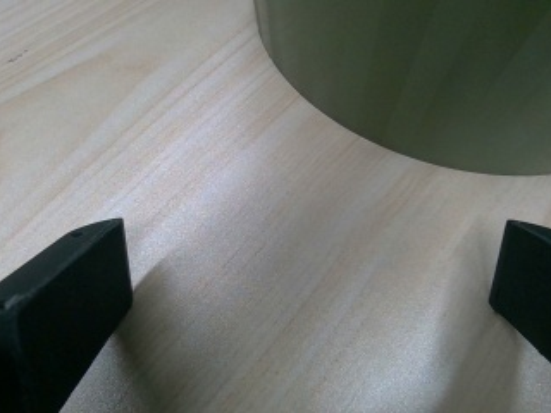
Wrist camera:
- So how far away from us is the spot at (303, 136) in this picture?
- Maybe 4.7 inches.
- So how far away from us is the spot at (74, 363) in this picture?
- Maybe 2.5 inches.
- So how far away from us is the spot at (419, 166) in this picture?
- Maybe 4.5 inches.
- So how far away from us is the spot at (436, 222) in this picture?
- Maybe 4.2 inches.
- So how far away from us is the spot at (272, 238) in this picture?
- Maybe 4.1 inches.
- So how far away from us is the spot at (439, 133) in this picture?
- Maybe 4.1 inches.
